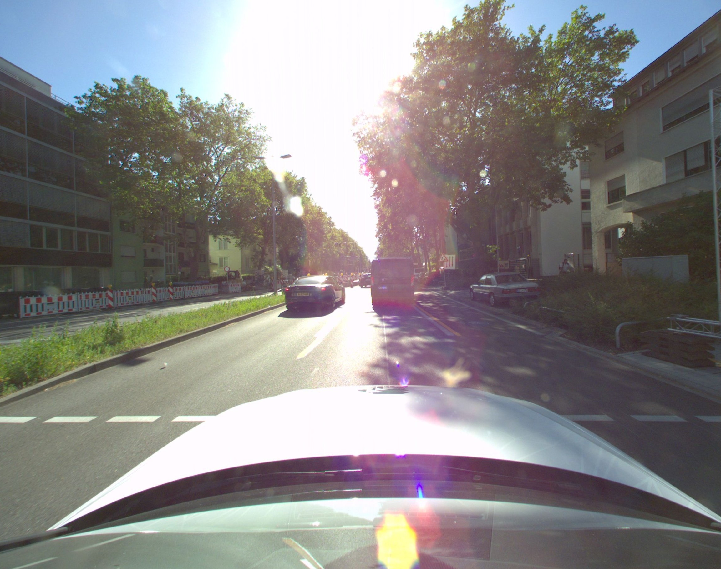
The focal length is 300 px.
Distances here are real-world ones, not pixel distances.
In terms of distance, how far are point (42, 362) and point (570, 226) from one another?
36748 millimetres

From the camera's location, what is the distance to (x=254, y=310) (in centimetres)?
1194

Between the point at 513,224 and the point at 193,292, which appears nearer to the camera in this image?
the point at 193,292

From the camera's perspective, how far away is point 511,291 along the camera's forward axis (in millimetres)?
11737

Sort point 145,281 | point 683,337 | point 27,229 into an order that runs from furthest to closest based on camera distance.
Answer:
point 145,281 → point 27,229 → point 683,337

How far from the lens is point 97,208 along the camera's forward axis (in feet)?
101

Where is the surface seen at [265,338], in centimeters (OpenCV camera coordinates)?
(-222, 124, 741)

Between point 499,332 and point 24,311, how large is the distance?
20.7 meters

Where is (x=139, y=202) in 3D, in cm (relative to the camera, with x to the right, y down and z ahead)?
(-1778, -658, 2551)

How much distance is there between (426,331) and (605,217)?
21959 mm

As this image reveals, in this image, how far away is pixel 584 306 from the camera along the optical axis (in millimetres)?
7247

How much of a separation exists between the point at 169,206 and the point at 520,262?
1283 inches

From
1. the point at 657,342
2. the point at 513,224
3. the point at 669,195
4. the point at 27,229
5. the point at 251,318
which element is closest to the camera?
the point at 657,342

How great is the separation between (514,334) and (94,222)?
38.1m

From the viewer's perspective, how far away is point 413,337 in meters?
7.07

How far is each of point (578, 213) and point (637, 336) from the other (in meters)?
30.4

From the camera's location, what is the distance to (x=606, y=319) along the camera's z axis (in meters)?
6.18

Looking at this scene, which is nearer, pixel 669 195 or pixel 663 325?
pixel 663 325

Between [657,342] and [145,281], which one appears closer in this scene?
[657,342]

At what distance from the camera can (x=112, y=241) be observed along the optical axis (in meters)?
33.1

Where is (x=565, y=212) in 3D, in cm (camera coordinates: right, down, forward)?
(2106, -727, 2952)

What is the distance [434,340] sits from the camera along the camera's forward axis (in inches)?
267

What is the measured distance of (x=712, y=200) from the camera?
156 inches
